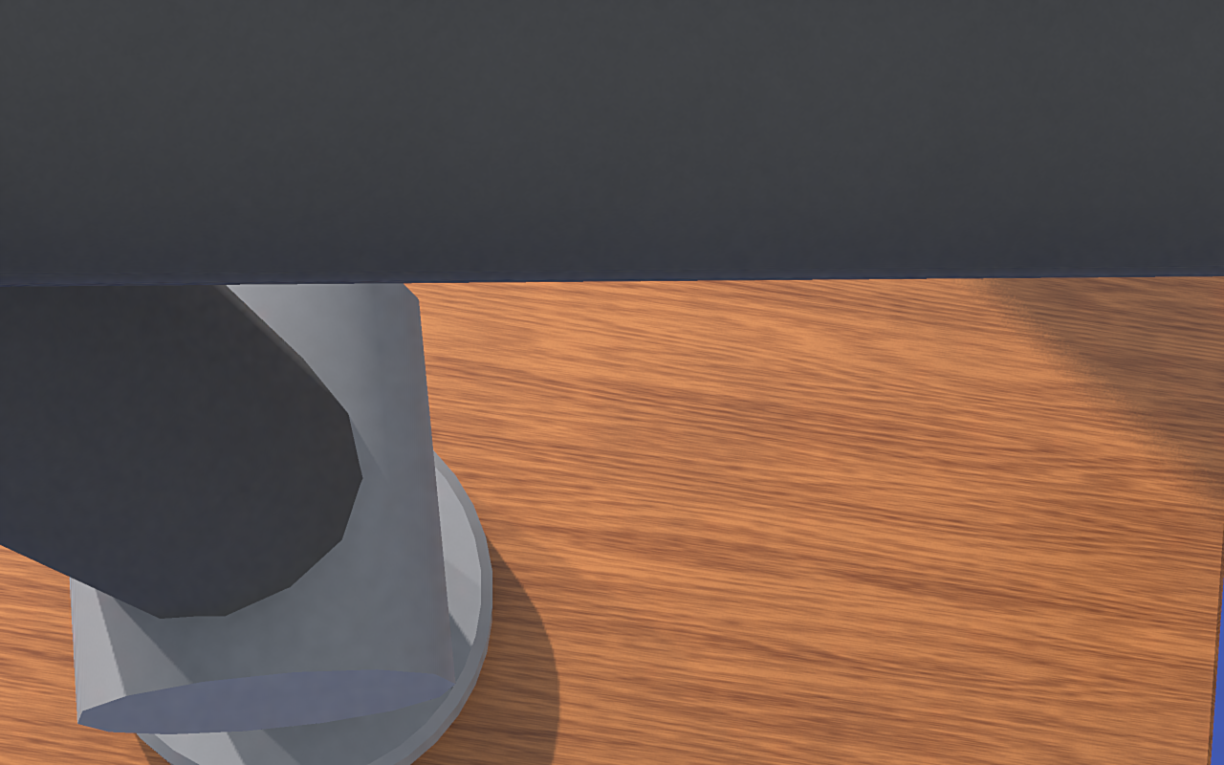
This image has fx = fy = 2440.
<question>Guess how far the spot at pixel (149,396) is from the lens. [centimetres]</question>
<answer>51.1 cm</answer>
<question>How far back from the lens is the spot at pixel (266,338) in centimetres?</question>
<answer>60.0 cm</answer>
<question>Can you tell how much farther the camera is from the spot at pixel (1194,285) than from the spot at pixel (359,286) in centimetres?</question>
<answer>23.2 cm</answer>
